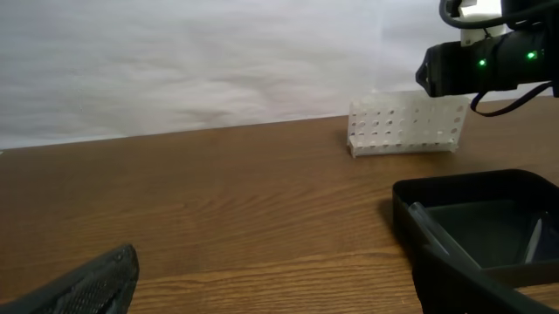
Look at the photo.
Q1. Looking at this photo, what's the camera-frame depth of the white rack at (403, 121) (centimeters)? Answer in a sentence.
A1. The distance between the lens and the white rack at (403, 121) is 46.2 centimeters.

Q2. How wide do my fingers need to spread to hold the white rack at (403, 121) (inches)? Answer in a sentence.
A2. The width of the white rack at (403, 121) is 4.1 inches.

